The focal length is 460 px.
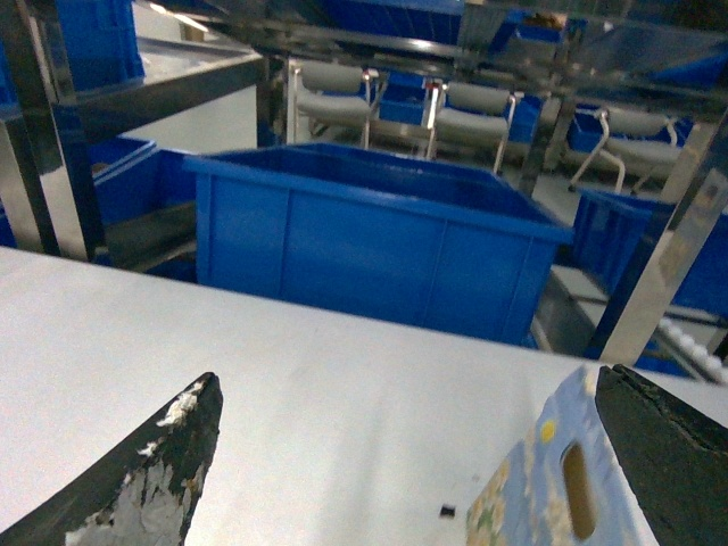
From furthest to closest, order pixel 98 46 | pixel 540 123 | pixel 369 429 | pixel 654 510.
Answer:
pixel 540 123 > pixel 98 46 > pixel 369 429 > pixel 654 510

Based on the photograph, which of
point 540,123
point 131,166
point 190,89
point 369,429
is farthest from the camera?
point 131,166

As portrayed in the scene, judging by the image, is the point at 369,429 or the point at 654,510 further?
the point at 369,429

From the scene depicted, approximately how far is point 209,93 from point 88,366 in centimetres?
68.2

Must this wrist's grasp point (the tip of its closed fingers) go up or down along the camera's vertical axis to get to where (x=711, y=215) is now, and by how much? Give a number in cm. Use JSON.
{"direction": "up", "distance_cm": 8.4}

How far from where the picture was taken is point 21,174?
1.714 feet

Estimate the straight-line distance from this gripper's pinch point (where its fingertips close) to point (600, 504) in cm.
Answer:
14.5

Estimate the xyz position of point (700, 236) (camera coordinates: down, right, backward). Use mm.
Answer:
(-44, 300, -418)

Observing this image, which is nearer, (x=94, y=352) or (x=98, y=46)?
(x=94, y=352)

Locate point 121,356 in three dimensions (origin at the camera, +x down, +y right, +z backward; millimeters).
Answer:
(69, -239, -429)

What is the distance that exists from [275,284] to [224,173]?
0.154 meters

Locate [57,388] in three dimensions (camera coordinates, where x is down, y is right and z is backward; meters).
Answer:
(0.090, -0.271, -0.387)

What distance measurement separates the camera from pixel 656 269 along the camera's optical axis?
0.441 meters

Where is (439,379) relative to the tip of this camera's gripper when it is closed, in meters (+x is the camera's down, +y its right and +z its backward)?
(0.073, 0.056, -0.353)

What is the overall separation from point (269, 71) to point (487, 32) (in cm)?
77.5

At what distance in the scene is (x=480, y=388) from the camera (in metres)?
0.448

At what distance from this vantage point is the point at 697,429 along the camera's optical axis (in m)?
0.077

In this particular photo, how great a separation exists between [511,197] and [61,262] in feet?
2.306

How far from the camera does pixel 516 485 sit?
0.264 meters

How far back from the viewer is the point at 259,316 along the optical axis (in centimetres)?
50.2

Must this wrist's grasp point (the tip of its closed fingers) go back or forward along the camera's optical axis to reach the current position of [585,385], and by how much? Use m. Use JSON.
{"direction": "forward", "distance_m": 0.133}

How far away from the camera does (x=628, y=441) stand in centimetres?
9.6

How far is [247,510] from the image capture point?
0.315 metres

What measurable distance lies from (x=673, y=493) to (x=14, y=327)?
0.543 m

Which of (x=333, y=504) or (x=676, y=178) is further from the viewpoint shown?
(x=676, y=178)

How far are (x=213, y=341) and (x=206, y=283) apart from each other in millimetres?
182

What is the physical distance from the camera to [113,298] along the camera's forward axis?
0.498 meters
